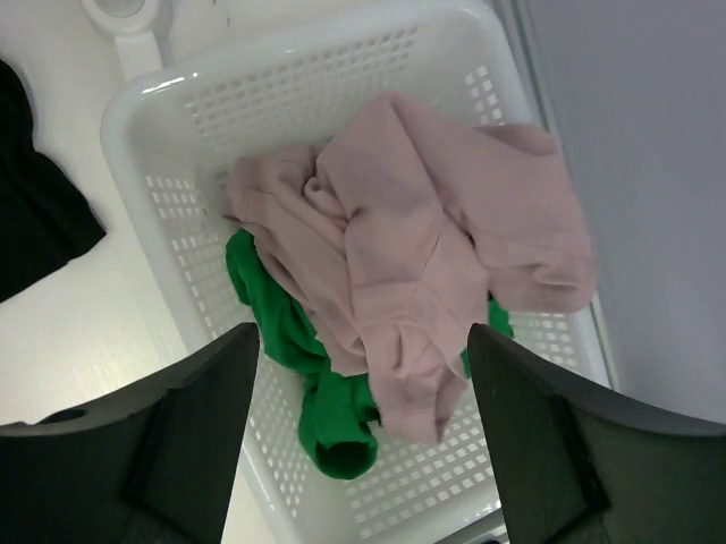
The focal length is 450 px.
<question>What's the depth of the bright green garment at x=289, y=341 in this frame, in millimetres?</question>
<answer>347 mm</answer>
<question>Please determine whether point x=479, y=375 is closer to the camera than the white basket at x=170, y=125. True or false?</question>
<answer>True</answer>
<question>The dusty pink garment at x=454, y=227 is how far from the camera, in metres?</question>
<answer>0.299 m</answer>
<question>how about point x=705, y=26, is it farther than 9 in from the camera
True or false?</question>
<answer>True</answer>
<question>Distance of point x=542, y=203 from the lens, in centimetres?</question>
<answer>30.4 cm</answer>
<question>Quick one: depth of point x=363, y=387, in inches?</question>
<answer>13.5 in</answer>
